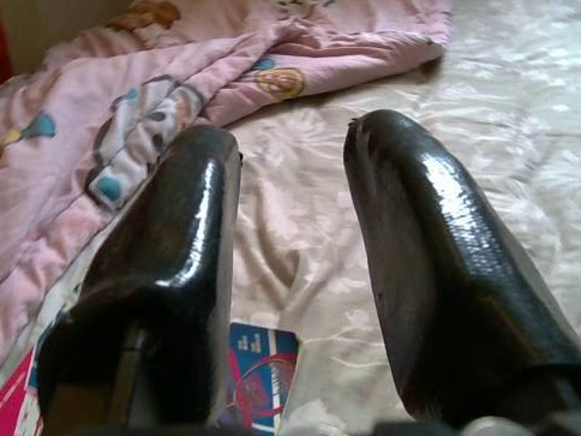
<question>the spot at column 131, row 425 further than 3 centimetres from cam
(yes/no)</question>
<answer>Yes</answer>
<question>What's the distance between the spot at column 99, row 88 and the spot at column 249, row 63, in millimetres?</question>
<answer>213</answer>
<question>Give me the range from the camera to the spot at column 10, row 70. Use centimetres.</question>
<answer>88.4</answer>
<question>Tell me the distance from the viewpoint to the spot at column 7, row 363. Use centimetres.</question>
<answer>38.7</answer>
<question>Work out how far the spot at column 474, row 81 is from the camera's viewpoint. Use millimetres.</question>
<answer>764</answer>
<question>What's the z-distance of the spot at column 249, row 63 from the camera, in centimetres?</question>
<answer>70.0</answer>
